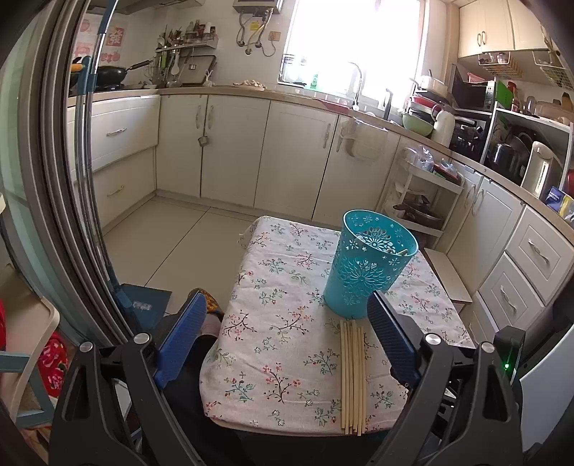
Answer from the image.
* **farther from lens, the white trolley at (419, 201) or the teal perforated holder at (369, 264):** the white trolley
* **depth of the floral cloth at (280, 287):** 39.7 centimeters
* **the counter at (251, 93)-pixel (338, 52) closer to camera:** the counter at (251, 93)
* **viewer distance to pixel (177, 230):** 115.3 centimeters
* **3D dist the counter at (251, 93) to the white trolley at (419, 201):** 111.2 centimeters
